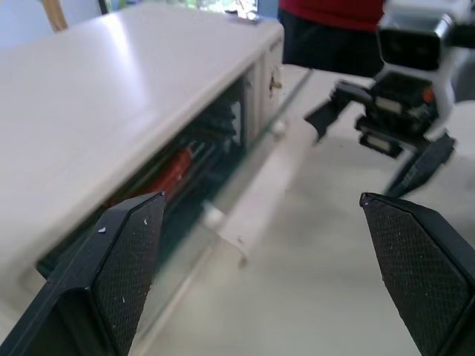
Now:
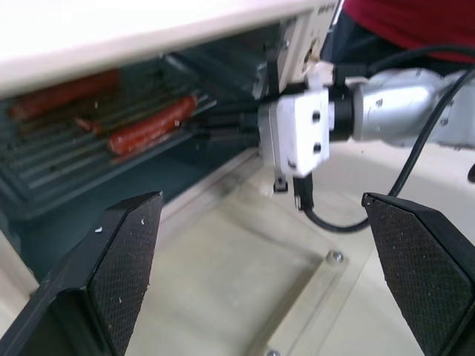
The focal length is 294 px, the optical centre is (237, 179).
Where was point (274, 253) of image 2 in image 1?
[293, 259]
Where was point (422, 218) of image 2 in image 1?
on the gripper
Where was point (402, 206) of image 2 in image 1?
on the gripper
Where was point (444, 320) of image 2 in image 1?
on the gripper
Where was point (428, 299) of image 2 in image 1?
on the gripper
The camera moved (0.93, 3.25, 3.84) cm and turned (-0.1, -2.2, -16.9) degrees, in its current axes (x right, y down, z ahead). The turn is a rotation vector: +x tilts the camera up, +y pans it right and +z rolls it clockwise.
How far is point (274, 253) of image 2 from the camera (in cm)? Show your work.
In image 1: (293, 259)
Lens distortion: small
With the camera's turn undone = (293, 259) rotated by (0.1, 2.2, 16.9) degrees = (279, 274)
Shift in y = 274 - 253 = 21 px
Pixels from centre = 274 - 179 = 95 px
Depth = (focal length · move down - pixels from centre · move ahead) / shift = (294 · 3.25 - 95 · 3.84) / 21 = (955.5 - 364.8) / 21 = 590.7 / 21 = 28.1 cm
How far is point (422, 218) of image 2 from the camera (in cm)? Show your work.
In image 1: it moves with the camera, so can't triangulate
Estimated depth ≈ 7.5 cm
